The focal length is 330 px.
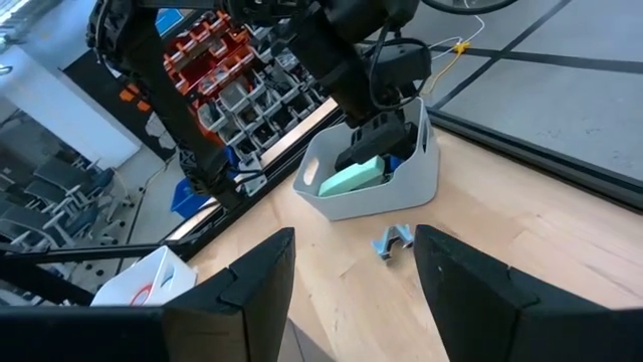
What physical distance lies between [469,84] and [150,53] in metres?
1.983

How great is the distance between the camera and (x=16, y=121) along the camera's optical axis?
4170 millimetres

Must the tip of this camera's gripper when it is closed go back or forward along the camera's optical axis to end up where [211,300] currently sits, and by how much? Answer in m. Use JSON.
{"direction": "back", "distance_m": 0.050}

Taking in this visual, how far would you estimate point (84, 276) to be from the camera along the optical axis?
3.289 meters

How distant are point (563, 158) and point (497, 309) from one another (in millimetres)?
348

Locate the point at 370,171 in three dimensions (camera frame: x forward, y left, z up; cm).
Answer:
(44.9, -6.5, 1.6)

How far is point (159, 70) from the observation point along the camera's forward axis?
0.476 meters

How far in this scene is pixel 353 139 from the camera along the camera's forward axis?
13.44 inches

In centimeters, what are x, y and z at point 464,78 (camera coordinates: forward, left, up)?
(208.1, -91.2, 66.9)

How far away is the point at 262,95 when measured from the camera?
2.215m

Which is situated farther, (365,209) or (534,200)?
(365,209)

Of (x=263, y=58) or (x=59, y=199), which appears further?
(x=59, y=199)

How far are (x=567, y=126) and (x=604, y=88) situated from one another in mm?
250

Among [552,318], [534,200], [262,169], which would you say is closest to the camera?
[552,318]

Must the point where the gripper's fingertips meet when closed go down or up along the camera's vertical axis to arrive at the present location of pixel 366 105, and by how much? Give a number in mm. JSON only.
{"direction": "up", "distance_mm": 105}

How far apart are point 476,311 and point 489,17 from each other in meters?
2.950

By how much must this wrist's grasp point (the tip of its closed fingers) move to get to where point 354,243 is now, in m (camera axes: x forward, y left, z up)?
(0.338, -0.033, -0.064)

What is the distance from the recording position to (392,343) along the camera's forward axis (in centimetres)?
32.5

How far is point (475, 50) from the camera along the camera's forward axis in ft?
7.302

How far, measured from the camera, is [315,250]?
482mm

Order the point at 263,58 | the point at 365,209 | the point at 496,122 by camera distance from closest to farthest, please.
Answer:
1. the point at 365,209
2. the point at 496,122
3. the point at 263,58

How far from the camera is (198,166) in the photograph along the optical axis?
585mm

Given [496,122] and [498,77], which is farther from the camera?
[498,77]

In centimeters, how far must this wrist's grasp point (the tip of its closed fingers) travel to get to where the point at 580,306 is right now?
6.3

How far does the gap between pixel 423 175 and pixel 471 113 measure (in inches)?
63.71

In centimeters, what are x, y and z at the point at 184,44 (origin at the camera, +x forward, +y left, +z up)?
(204.5, 87.3, 87.4)

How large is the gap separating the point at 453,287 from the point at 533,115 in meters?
1.792
